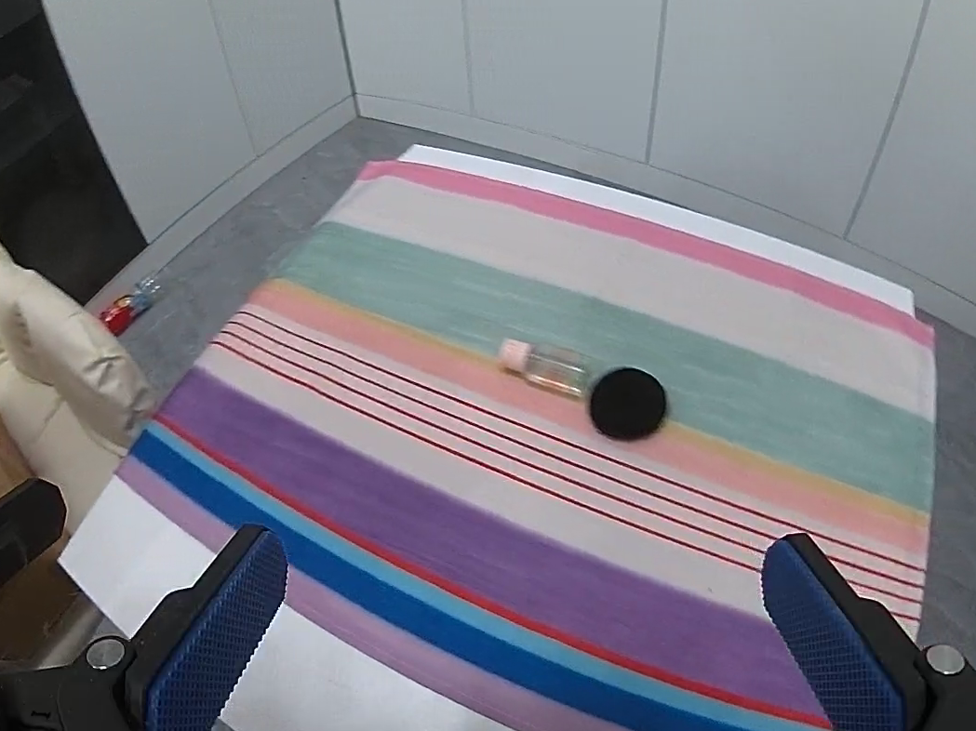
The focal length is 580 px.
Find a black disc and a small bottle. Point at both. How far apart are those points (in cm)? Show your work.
Black disc: pixel (629, 401), depth ≈ 38.2 cm
Small bottle: pixel (552, 367), depth ≈ 40.1 cm
Gap across the image ≈ 5.6 cm
Depth gap = 40.1 − 38.2 = 1.9 cm
Total distance = √(gap across the image² + depth gap²) = √(5.6² + 1.9²) = 5.9 cm
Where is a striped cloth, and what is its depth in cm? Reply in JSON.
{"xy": [567, 581], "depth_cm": 31.8}
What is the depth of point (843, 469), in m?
0.35
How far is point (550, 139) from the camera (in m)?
1.31
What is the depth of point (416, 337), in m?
0.43
